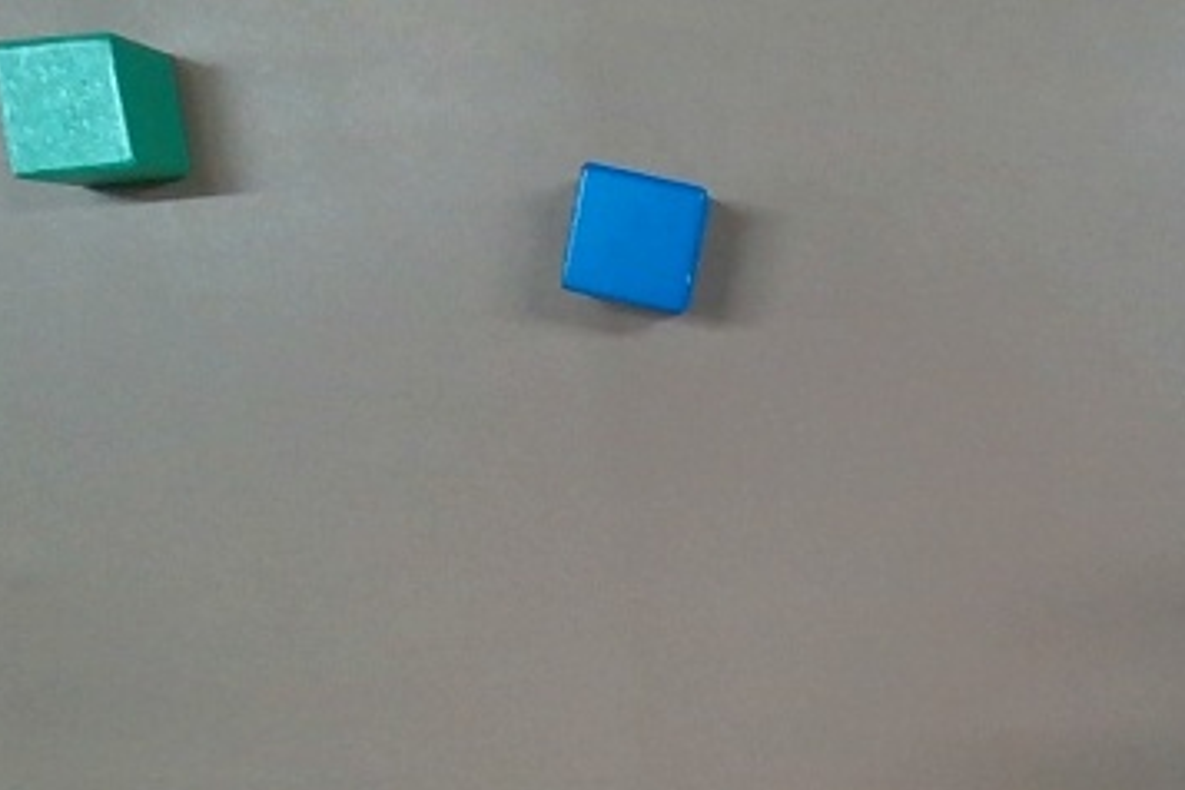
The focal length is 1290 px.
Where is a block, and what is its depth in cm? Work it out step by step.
Pixel: (91, 101)
Edges: (84, 34), (95, 183)
Size in the image = √((95 - 84)² + (183 - 34)²) = 149 px
Actual size ≈ 5.4 cm
Depth = focal length · actual size / size in the image = 1290 · 5.4 / 149 = 46.8 cm
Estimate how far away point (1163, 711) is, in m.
0.595
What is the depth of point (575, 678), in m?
0.591
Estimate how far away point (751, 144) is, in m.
0.539
